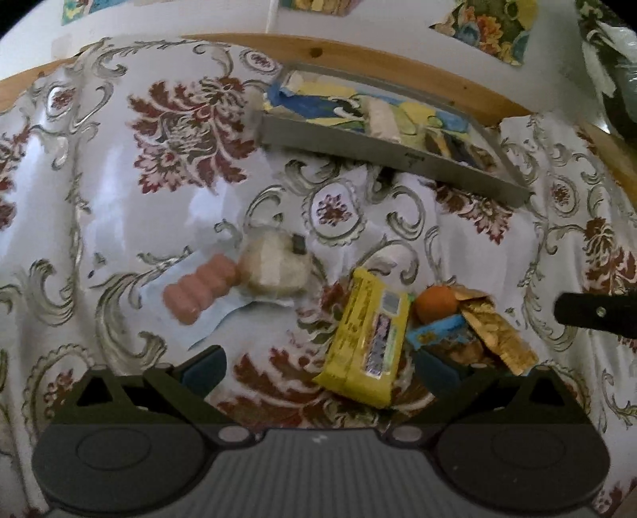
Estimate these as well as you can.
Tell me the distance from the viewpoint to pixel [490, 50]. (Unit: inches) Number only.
16.1
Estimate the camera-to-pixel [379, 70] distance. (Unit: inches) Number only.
16.5
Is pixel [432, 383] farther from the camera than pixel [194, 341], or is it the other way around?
pixel [194, 341]
